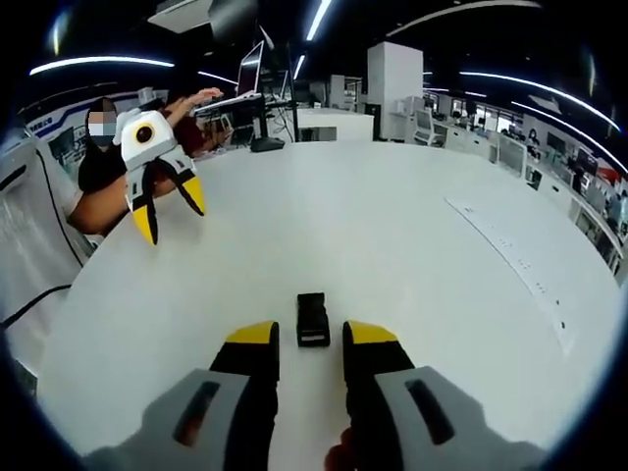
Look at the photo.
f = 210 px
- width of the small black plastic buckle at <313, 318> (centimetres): 2.0
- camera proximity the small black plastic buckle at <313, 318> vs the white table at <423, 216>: small black plastic buckle
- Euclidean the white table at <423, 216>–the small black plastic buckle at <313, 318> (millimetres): 204
